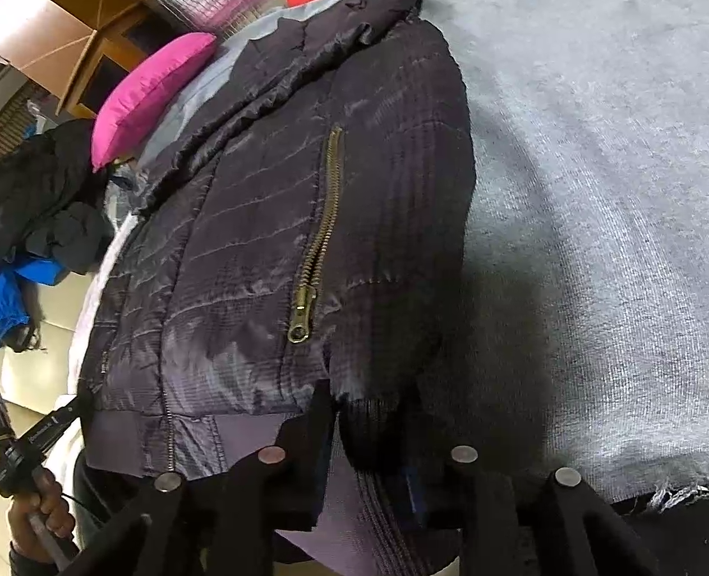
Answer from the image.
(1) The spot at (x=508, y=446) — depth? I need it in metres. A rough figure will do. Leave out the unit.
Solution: 0.12
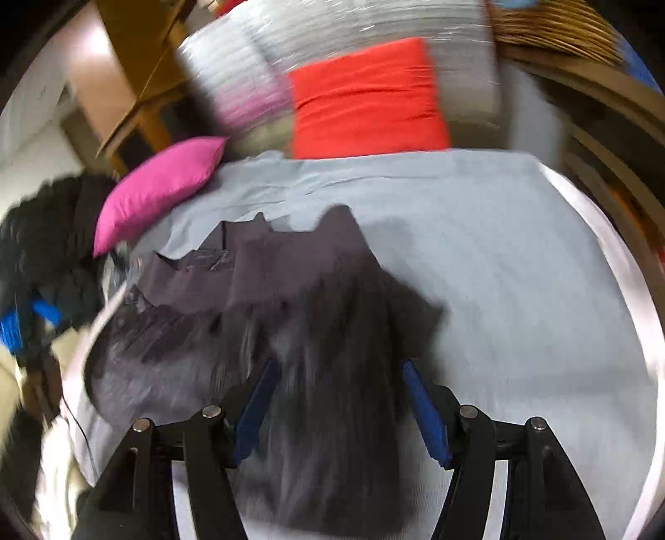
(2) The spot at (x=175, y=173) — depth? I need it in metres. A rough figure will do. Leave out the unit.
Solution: 0.41
